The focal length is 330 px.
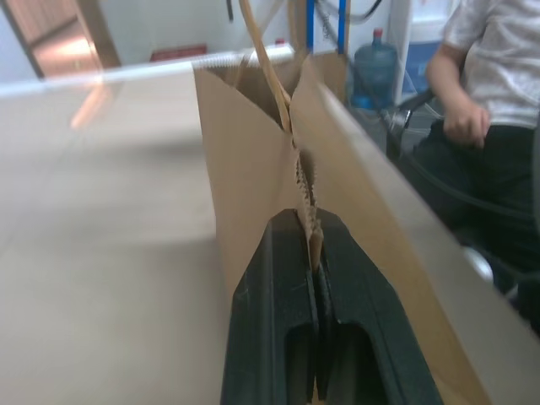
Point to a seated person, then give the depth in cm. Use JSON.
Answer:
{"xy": [497, 92], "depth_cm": 85.4}

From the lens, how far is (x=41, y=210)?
313 millimetres

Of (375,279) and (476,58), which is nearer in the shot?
(375,279)

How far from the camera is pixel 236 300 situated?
63 mm

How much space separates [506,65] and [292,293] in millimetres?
1039

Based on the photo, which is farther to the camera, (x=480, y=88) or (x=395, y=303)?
(x=480, y=88)

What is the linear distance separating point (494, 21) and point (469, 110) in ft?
0.771

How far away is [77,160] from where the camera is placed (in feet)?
1.264

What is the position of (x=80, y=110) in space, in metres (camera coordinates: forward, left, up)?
(0.520, 0.299, 0.143)

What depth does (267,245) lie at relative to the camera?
0.071 m

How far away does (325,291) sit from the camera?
0.063 metres

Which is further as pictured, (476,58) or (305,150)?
(476,58)

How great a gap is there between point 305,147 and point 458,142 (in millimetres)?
931

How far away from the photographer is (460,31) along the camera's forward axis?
903 millimetres

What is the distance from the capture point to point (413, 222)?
0.801ft

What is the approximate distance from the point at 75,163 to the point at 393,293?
0.406 metres

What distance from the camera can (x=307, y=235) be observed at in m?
0.072

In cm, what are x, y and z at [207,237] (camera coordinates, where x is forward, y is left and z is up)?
(25.1, 4.7, -2.7)
